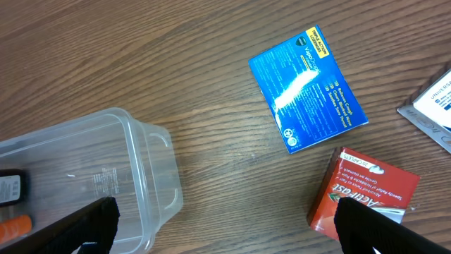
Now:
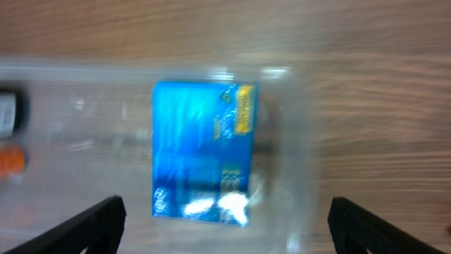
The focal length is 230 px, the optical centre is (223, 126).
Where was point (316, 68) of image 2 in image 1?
[183, 122]
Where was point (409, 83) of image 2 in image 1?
[240, 118]
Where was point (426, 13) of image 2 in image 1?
[235, 76]
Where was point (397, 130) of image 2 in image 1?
[243, 150]
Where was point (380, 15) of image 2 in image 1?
[211, 83]
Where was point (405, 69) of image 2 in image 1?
[235, 110]
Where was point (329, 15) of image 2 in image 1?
[183, 90]
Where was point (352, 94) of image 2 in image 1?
[209, 133]
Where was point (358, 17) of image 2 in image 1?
[199, 87]
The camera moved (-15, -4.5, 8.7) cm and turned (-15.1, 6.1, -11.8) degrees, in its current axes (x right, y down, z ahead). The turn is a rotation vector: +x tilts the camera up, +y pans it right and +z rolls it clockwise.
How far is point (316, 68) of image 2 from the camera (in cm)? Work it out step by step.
Match in image 1: (183, 122)
Lens distortion: small
With the camera's turn undone = (183, 122) rotated by (15.1, -6.1, 11.8) degrees = (163, 48)
Parallax in x = 163 - 316 = -153 px
Pixels from centre = 163 - 223 = -60 px
Depth = (focal length * move right - pixels from centre * move ahead) / parallax = (230 * (-15) - (-60) * 8.7) / (-153) = (-3450 - (-522)) / (-153) = -2928 / (-153) = 19.1 cm
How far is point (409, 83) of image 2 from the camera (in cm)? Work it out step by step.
Match in image 1: (240, 118)
Lens distortion: small
With the camera's turn undone = (240, 118) rotated by (15.1, -6.1, 11.8) degrees = (223, 57)
Parallax in x = 223 - 409 = -186 px
Pixels from centre = 223 - 223 = 0 px
Depth = (focal length * move right - pixels from centre * move ahead) / parallax = (230 * (-15) - 0 * 8.7) / (-186) = (-3450 - 0) / (-186) = -3450 / (-186) = 18.5 cm
